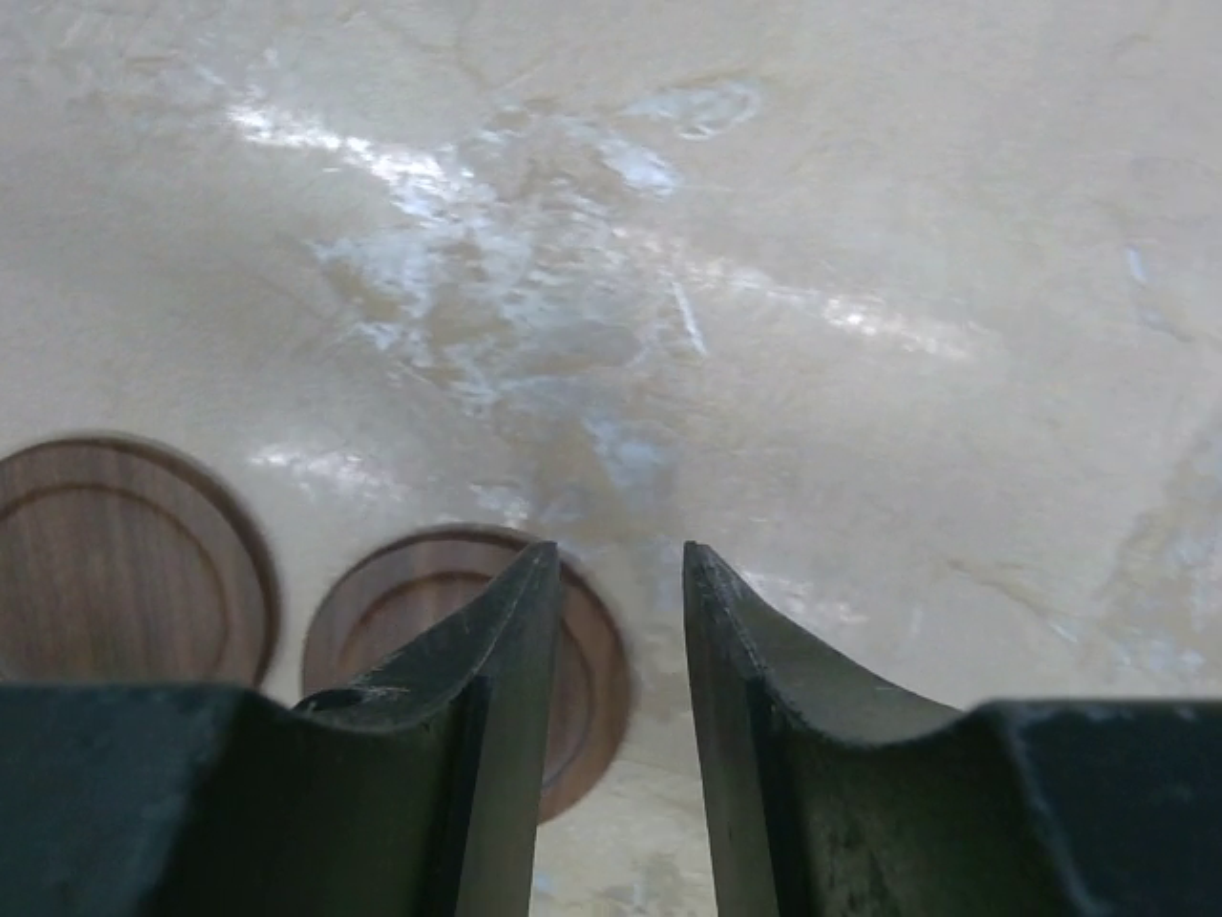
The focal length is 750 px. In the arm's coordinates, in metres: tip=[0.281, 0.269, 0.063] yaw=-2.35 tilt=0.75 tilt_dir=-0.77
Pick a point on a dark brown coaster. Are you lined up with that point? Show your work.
Dark brown coaster: at (405, 587)
Spot straight below the gripper: (623, 513)
Error right in the picture ≈ -0.058 m
Error up in the picture ≈ -0.019 m
Picture right, in the arm's axes = (cos(yaw), sin(yaw)) = (cos(-2.35), sin(-2.35)) = (-0.703, -0.711)
Picture up, in the arm's axes = (-sin(yaw), cos(yaw)) = (0.711, -0.703)
Move = error right × picture right + error up × picture up = -0.058 × (-0.703, -0.711) + (-0.019) × (0.711, -0.703) = (0.027, 0.055) m
Target = tip + move = (0.281, 0.269) + (0.027, 0.055) = (0.308, 0.324) m
Distance to move = √(0.027² + 0.055²) = 0.061 m
Lined up (within 0.02 m)? 0.061 ≥ 0.02, so no
